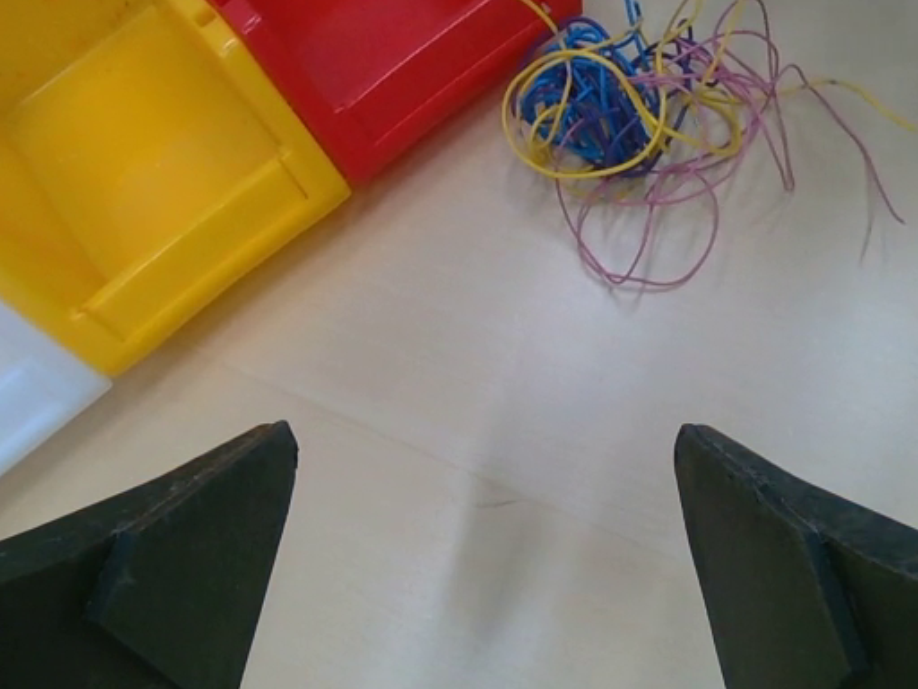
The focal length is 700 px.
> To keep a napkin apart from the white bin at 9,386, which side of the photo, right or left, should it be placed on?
right
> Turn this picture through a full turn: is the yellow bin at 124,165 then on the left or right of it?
left
